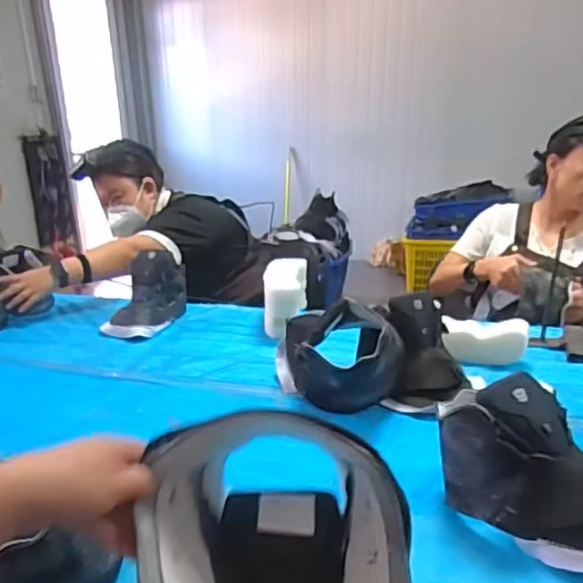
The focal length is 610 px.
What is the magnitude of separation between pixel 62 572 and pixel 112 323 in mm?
936

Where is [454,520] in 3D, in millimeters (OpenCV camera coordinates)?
(205, 292, 748)

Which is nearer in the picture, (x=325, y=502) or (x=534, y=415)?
(x=325, y=502)

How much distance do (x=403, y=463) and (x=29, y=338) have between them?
3.238ft

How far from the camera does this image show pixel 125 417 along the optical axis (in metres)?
1.05

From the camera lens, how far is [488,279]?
166.4 centimetres

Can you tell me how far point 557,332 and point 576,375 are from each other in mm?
194

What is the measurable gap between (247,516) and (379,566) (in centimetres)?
12.0

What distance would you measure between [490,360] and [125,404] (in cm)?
69.1

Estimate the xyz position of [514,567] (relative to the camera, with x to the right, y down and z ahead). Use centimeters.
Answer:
(25.3, 31.5, 66.7)

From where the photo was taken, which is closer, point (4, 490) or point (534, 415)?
point (4, 490)

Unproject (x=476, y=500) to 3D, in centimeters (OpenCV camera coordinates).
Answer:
(22.1, 25.4, 71.9)

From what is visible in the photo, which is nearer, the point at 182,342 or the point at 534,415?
the point at 534,415

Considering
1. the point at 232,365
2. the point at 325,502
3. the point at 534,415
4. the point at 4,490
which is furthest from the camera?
the point at 232,365

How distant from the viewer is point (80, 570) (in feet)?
1.91

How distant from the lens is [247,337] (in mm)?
1399

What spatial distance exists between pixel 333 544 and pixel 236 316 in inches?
43.60

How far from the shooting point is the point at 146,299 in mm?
1460

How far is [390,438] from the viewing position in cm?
93.3

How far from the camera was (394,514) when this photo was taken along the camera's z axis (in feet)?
1.30

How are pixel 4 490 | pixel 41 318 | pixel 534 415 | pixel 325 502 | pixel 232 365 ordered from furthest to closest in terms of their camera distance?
1. pixel 41 318
2. pixel 232 365
3. pixel 534 415
4. pixel 325 502
5. pixel 4 490

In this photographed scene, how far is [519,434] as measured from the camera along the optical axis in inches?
27.47

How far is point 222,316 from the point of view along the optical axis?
1.53 m
